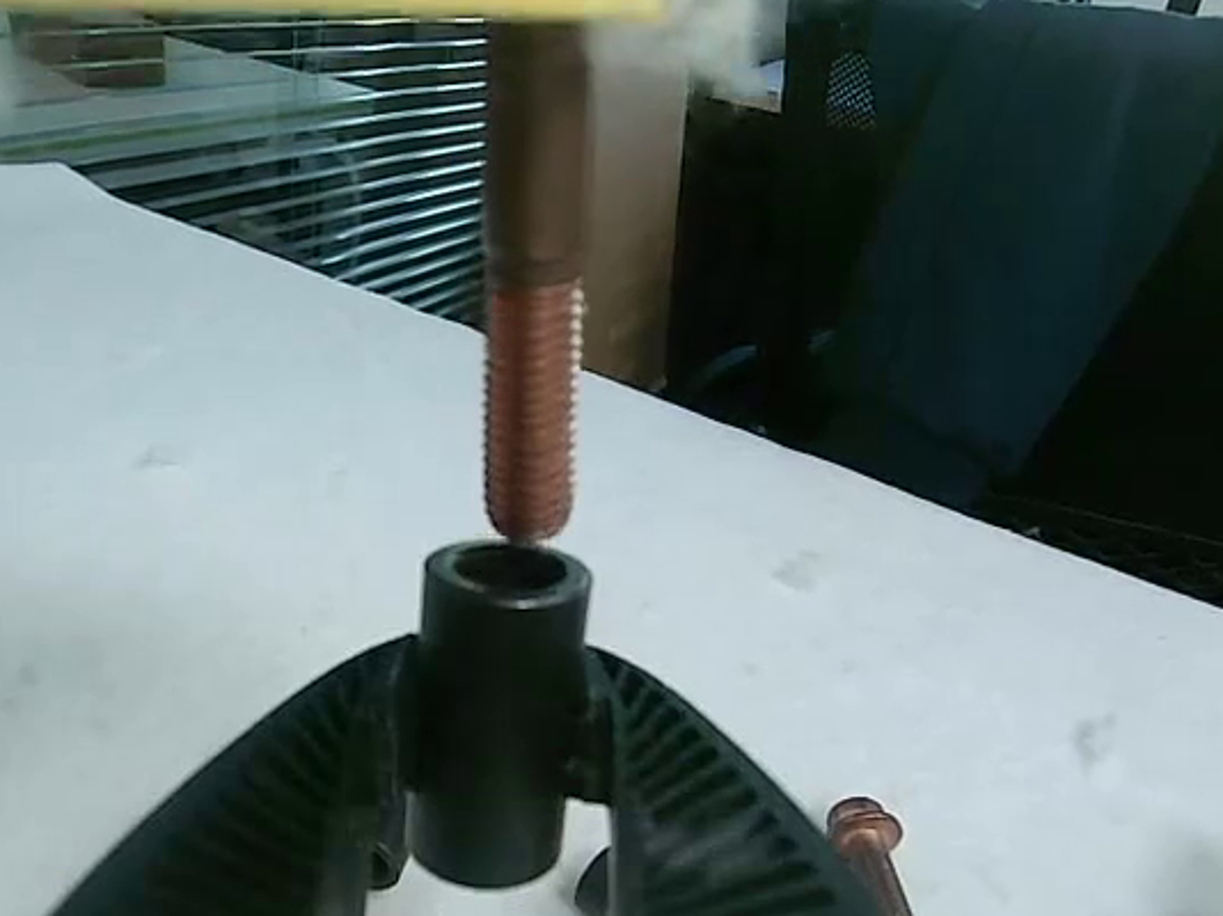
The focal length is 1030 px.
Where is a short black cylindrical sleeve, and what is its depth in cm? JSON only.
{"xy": [500, 683], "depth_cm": 11.8}
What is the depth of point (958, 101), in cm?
44.0
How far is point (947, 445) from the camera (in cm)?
47.3
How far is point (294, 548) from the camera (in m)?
0.360
